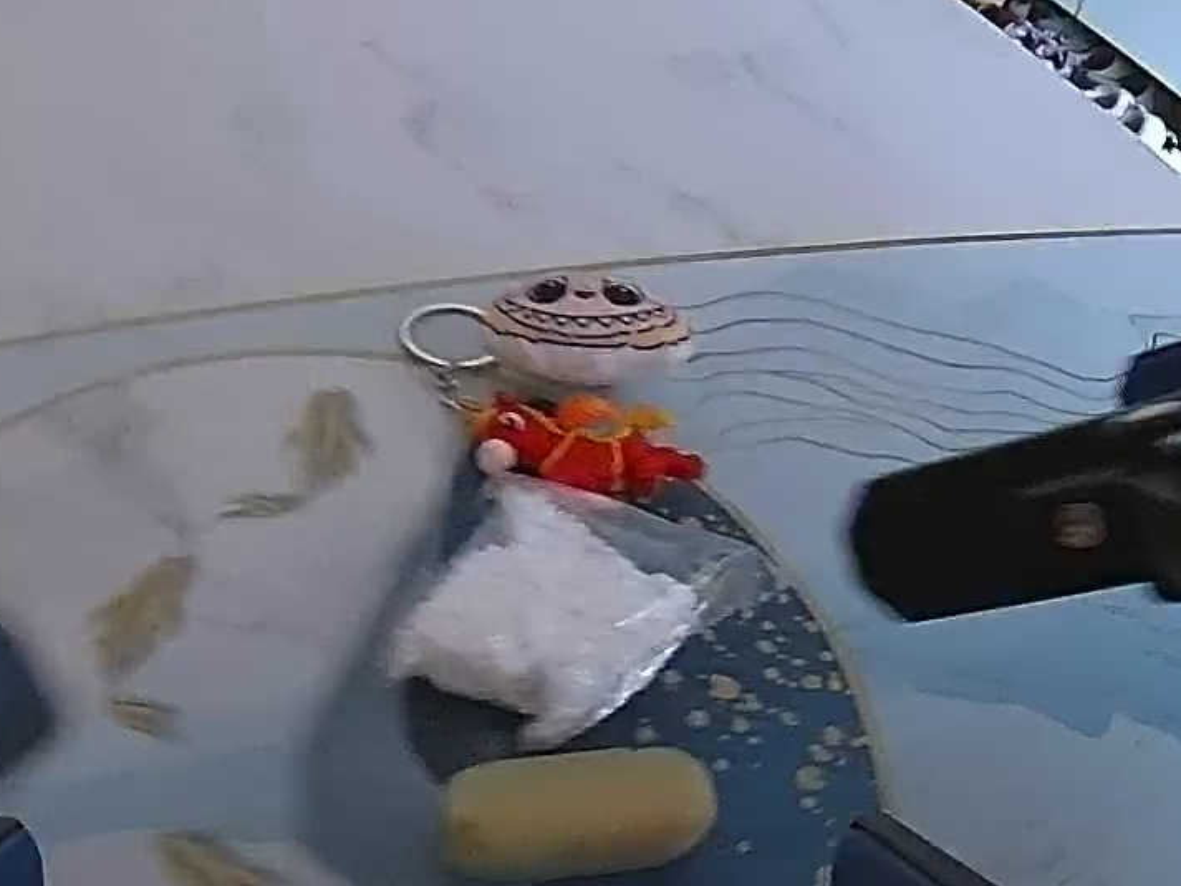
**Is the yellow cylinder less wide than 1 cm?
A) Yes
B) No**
B

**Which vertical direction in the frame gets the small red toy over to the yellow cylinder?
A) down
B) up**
A

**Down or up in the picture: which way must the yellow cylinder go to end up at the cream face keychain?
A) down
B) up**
B

